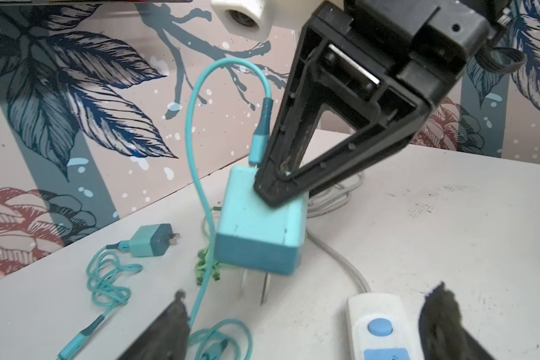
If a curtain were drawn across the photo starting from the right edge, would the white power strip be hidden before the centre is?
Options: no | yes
yes
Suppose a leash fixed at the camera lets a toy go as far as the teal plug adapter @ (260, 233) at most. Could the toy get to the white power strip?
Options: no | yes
no
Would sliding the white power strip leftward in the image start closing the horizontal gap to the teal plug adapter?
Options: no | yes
yes
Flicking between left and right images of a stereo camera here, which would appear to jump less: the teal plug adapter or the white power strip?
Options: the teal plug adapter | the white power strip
the white power strip
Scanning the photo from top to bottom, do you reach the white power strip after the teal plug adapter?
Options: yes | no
yes
